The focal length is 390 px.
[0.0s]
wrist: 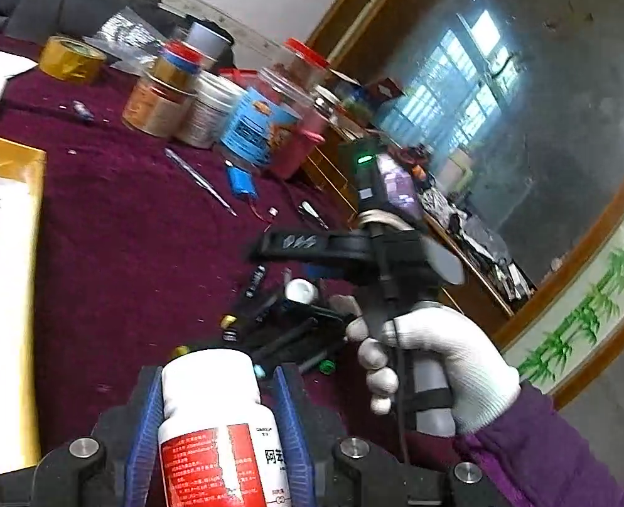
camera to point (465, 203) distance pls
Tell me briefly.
Roughly 127.0 cm from the viewpoint.
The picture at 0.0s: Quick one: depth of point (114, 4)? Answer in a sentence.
The depth is 112.9 cm.
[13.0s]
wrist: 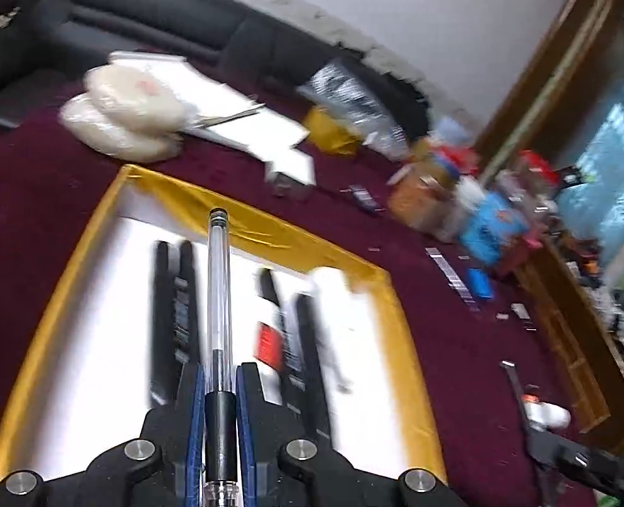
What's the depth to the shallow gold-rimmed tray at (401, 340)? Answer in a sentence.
I'd say 28.1 cm.
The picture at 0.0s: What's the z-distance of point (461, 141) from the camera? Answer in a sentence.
It's 135.0 cm away.
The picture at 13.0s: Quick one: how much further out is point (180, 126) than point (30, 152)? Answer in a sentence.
That's about 10.7 cm.
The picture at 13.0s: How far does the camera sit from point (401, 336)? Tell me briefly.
Approximately 28.3 cm.
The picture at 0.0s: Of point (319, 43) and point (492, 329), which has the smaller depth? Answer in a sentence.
It's point (492, 329).
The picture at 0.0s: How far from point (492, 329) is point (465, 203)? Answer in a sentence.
The distance is about 46.0 cm.
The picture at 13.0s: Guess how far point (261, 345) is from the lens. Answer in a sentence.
I'd estimate 19.9 cm.
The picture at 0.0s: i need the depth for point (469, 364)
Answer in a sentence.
Point (469, 364) sits about 23.7 cm away.
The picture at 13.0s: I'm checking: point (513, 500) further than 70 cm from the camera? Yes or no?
No.
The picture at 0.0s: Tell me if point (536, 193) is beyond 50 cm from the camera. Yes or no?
Yes.
